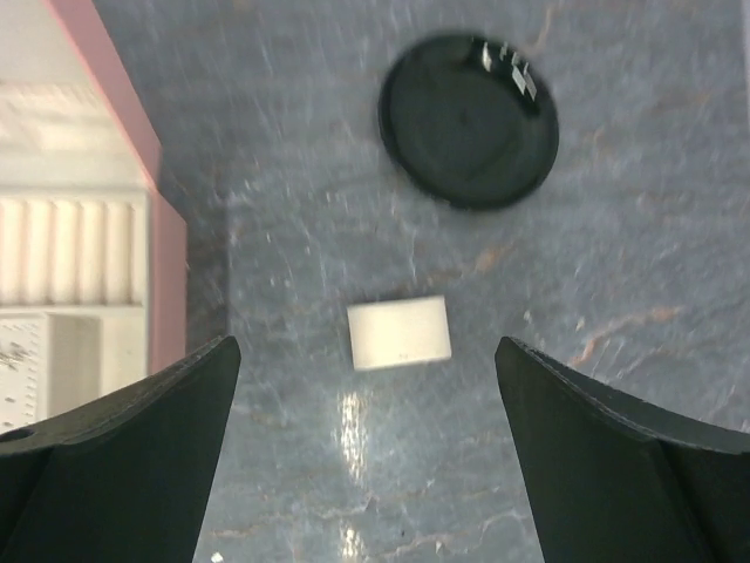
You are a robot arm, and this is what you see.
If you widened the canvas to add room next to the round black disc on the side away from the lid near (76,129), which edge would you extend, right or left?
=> Right.
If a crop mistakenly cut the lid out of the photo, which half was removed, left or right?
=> Left.
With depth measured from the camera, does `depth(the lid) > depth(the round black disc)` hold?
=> No.
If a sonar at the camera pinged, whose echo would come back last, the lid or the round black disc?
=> The round black disc.
